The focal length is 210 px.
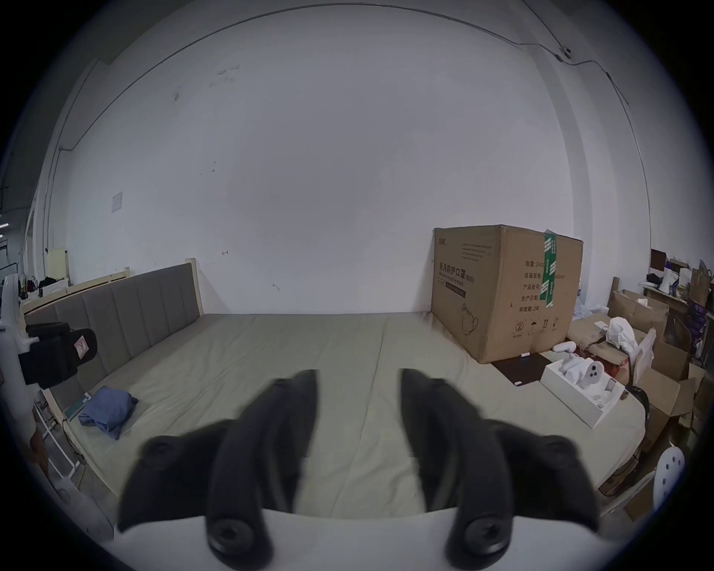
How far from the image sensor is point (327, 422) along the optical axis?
17.54 inches

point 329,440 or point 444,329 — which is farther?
point 444,329

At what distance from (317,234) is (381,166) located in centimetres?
52.7

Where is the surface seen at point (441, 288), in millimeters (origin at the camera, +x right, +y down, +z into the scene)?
(456, 15, 1084)

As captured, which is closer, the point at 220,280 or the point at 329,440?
the point at 329,440

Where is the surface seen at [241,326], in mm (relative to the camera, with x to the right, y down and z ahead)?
(-618, 216, 1012)

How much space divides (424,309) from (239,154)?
150.3cm

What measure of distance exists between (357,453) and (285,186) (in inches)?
48.29

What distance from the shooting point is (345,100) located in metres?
0.939

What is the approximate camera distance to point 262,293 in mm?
1197

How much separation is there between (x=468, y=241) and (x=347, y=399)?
73.3 cm

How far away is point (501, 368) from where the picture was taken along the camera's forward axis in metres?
0.603

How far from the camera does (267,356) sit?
0.741 metres

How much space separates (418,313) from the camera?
3.941 feet

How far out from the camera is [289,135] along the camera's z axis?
3.256 feet

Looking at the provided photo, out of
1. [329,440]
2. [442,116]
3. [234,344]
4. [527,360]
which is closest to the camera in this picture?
[329,440]

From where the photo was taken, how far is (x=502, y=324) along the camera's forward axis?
0.624 m

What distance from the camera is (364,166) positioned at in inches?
41.40

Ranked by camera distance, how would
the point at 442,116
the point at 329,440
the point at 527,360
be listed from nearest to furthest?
the point at 329,440
the point at 527,360
the point at 442,116

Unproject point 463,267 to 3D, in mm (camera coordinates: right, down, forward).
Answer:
(455, -77, 827)

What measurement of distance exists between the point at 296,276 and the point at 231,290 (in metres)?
0.450

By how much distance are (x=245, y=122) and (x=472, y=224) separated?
1.562 m

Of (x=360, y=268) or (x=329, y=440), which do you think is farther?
(x=360, y=268)
